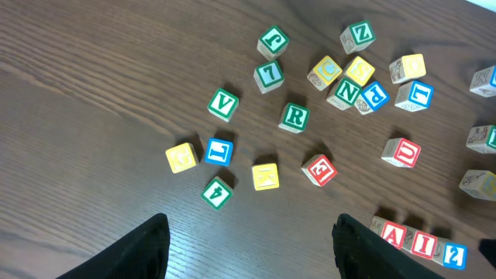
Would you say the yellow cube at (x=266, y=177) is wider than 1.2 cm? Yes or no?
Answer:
yes
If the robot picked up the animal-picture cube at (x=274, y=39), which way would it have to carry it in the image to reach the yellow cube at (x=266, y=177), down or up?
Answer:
down
